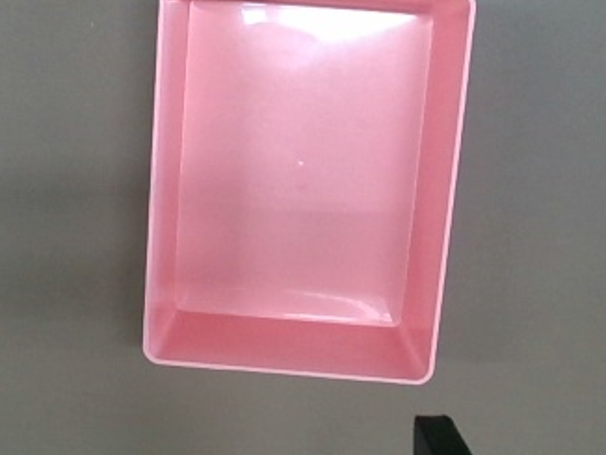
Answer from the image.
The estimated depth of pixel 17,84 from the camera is 25.3 inches.
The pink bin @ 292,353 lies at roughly 25.2 inches from the camera.
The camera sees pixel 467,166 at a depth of 26.4 inches.
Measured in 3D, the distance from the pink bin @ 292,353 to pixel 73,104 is 11.9 inches.
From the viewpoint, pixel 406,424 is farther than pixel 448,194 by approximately 5.8 inches.
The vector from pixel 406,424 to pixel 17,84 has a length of 19.6 inches.
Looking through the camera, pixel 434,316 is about 24.5 inches away.
